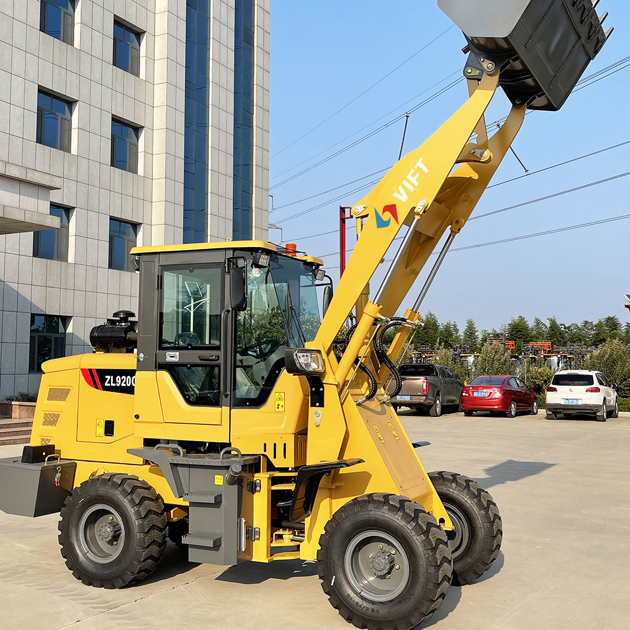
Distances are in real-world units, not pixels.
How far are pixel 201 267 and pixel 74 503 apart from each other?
2284 millimetres

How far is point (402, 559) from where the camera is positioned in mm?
5506

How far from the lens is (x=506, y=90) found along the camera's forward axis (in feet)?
21.3

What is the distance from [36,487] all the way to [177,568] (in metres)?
1.47

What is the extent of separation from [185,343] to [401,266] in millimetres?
1926

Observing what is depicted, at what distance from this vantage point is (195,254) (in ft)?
21.0

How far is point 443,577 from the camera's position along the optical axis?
5.37 meters

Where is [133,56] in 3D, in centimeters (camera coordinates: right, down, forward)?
(-705, -1005, 2952)

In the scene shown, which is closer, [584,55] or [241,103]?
[584,55]

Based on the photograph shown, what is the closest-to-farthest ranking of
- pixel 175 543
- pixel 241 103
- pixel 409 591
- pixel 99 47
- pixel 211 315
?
pixel 409 591 < pixel 211 315 < pixel 175 543 < pixel 99 47 < pixel 241 103

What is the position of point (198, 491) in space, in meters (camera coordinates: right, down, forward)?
(-0.93, 1.39, 6.18)

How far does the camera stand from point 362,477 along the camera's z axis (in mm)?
6153

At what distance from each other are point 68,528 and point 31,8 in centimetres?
2243

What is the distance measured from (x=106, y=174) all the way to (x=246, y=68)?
11.5 meters

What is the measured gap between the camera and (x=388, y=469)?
6061mm

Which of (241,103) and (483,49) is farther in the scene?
(241,103)

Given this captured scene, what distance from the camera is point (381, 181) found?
630 cm

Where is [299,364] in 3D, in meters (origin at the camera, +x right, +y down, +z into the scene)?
(-0.12, 0.36, 5.77)

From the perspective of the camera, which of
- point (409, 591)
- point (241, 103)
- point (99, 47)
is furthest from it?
point (241, 103)

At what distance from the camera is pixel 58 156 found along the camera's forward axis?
25337 millimetres

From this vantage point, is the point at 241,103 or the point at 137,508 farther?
the point at 241,103

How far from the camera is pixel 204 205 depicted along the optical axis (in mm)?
32786

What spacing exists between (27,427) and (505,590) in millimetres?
14834
